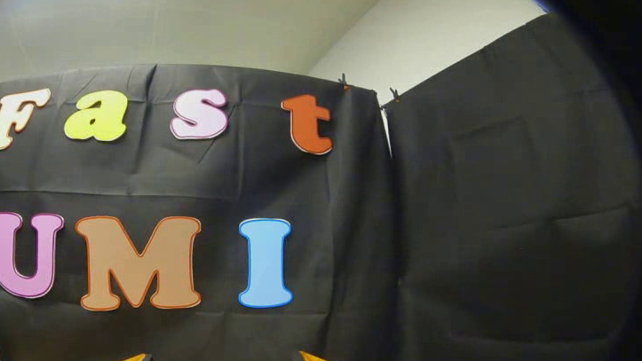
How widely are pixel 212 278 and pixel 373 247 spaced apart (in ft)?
1.64

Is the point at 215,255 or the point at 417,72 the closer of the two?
the point at 215,255

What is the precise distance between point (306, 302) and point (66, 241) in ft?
2.40

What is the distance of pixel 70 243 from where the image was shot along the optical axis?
578 mm

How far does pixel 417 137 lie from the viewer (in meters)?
1.01

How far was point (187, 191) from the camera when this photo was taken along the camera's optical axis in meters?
0.76

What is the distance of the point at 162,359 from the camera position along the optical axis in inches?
21.55

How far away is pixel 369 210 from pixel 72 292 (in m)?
0.95

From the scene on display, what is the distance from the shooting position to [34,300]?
457 millimetres

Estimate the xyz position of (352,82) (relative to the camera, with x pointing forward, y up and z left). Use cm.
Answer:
(164.7, 64.8, -22.8)

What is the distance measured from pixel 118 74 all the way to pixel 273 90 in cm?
62.2

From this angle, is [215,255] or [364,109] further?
[364,109]

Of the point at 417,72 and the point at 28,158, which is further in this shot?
the point at 417,72

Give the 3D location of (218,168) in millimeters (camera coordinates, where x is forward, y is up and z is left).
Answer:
(829, 48, 294)

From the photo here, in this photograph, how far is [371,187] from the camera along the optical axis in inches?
38.98

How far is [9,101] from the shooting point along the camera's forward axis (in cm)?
60.1

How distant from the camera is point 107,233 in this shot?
2.061 feet

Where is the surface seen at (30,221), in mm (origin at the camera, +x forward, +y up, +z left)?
(544, -78, 839)

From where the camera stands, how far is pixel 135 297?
587 mm

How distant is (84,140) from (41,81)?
1.464ft

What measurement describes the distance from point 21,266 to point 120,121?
642mm
